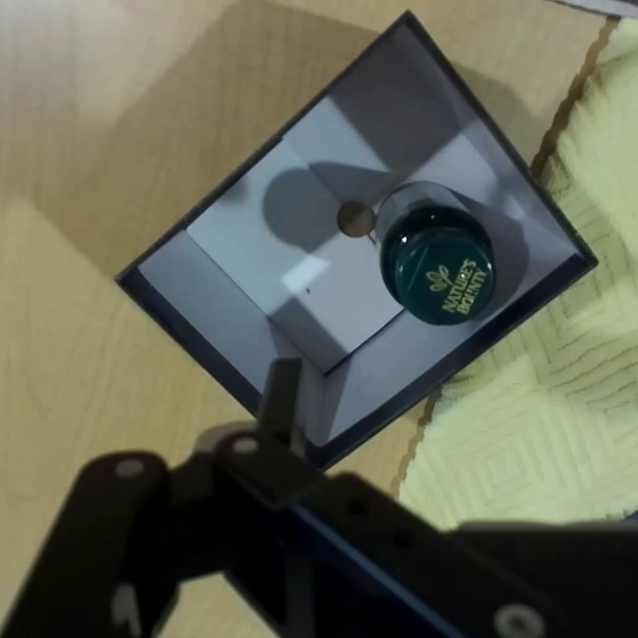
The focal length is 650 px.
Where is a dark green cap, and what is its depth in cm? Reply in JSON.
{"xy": [439, 273], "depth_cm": 26.1}
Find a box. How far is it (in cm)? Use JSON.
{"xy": [254, 282], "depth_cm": 36.5}
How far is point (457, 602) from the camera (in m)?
0.07
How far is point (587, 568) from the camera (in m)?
0.09
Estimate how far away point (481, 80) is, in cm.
33.7
